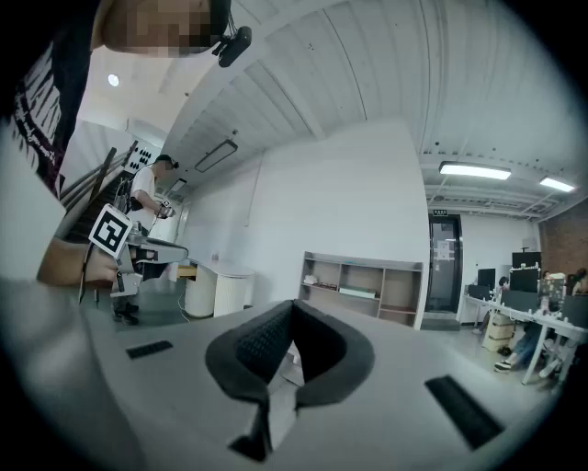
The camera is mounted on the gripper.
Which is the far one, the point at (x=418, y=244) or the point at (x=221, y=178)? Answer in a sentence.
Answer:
It's the point at (x=221, y=178).
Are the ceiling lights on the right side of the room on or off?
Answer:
On
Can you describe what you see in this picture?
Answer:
A fisheye view over a grey surface with dark gripper fingers in front, in a white-walled room with a low shelf unit, a person standing on the left, and desks with monitors on the right.
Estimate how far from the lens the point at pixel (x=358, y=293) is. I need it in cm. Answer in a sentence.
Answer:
Its depth is about 83 cm.
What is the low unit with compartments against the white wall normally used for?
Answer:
Storing or displaying things
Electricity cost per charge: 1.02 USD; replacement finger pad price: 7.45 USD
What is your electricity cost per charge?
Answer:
1.02 USD
